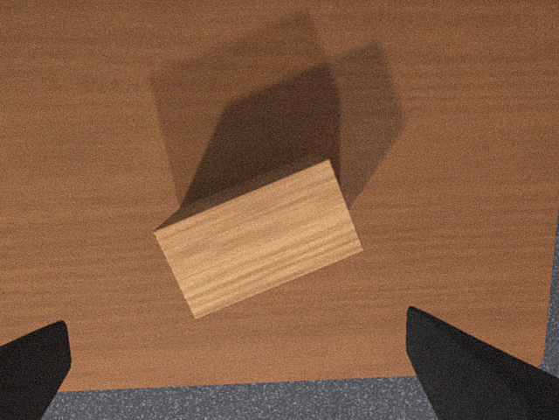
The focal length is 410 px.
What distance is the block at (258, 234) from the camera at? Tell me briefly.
Depth: 9.6 inches.
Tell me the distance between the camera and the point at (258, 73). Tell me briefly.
Looks like 12.1 inches.
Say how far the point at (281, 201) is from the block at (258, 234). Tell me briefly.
Somewhere around 1.0 inches.
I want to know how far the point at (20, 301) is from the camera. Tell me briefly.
Roughly 12.9 inches.
